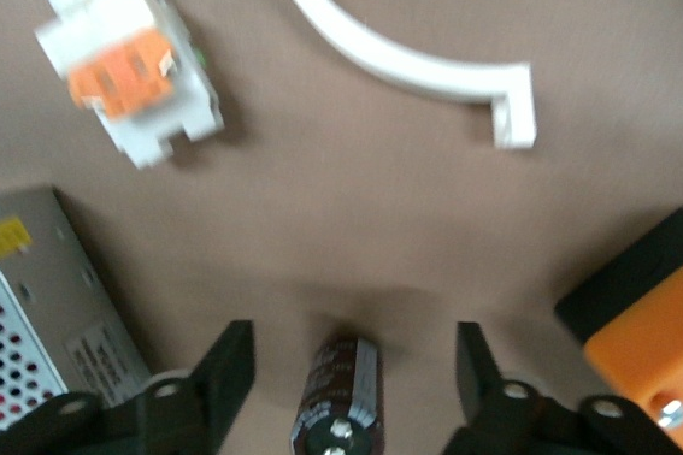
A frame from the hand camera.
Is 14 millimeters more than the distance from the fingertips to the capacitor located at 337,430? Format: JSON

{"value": false}

